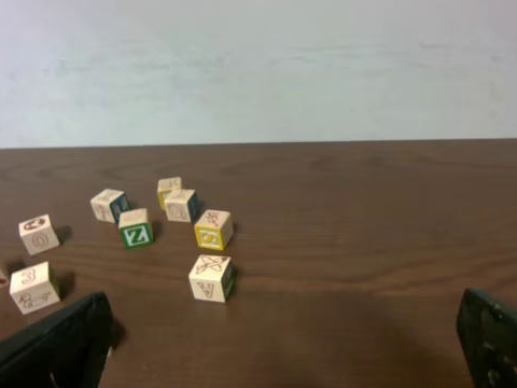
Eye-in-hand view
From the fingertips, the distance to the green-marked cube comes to 314 millimeters.
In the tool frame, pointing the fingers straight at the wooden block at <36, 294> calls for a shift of 216 millimeters to the left and 139 millimeters down.
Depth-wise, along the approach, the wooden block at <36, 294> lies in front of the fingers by 168 millimeters.
